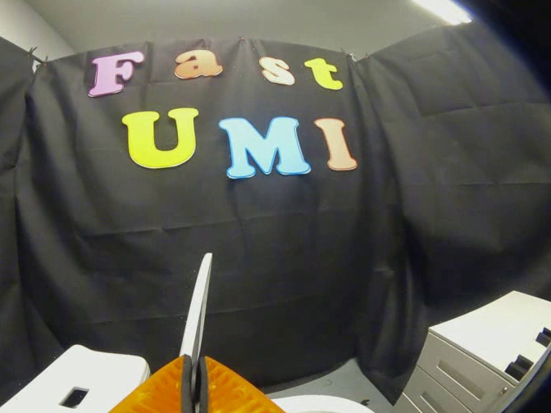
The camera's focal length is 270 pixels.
**Question:** From the camera, how far is the white tank at (71, 400)?
**Answer:** 21.0 cm

**Question:** For the log: distance between the white tank at (71, 400) and the surface at (348, 211)?
**Answer:** 127.7 cm

**Question:** how far away is the surface at (52, 242) from the surface at (185, 86)
**Answer:** 98.8 cm

**Question:** Estimate the true distance between the surface at (176, 147) and the surface at (235, 247).
**Answer:** 53.0 cm

**Question:** Camera-to-surface at (152, 315) range?
**Answer:** 88.6 cm

**Question:** Identify the one closer to the camera: the surface at (52, 242) or the surface at (377, 271).
**Answer:** The surface at (52, 242)

